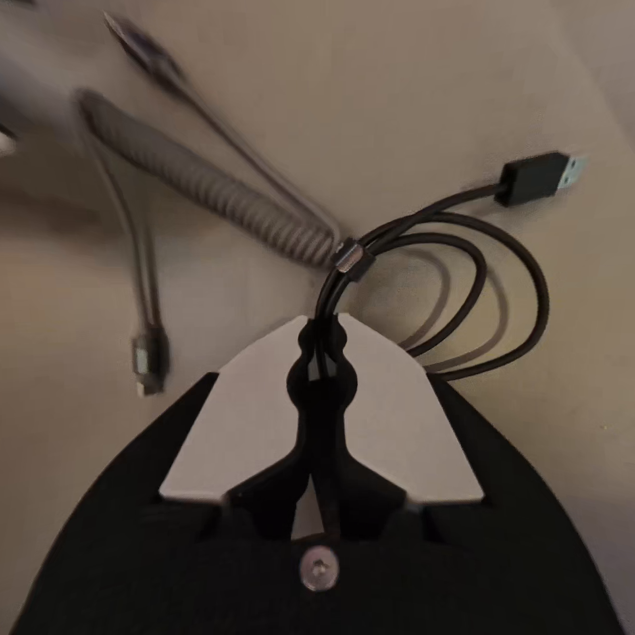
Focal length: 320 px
Depth estimate for point (494, 397), please. (Unit: cm)
Answer:
15.5 cm.
Camera-to-point (24, 556) range in cm?
Answer:
It's about 17.7 cm away.
Range to point (594, 125) in cm?
Answer:
Its depth is about 15.4 cm.
